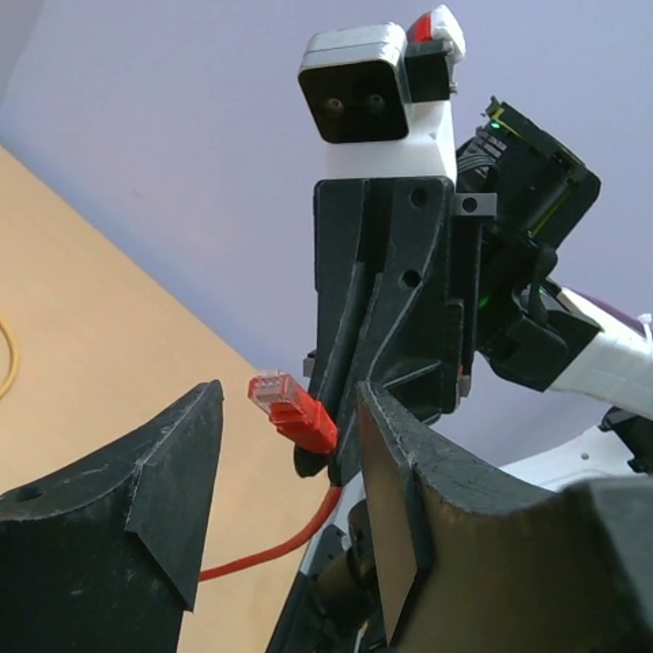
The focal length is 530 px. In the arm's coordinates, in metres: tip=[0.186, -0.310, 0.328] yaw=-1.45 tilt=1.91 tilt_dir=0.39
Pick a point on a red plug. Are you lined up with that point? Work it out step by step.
Red plug: at (298, 415)
Spot straight below the gripper: (288, 393)
Offset right in the image ≈ 0.007 m
Offset up in the image ≈ -0.001 m
Image right, in the arm's axes = (cos(yaw), sin(yaw)) = (cos(-1.45), sin(-1.45)) = (0.121, -0.993)
Image up, in the arm's axes = (-sin(yaw), cos(yaw)) = (0.993, 0.121)
Move = offset right × image right + offset up × image up = 0.007 × (0.121, -0.993) + (-0.001) × (0.993, 0.121) = (0.000, -0.007) m
New position = tip + move = (0.186, -0.310) + (0.000, -0.007) = (0.186, -0.317) m
Length of the move = √(0.000² + (-0.007)²) = 0.007 m
Lined up (within 0.02 m)? 0.007 < 0.02, so yes
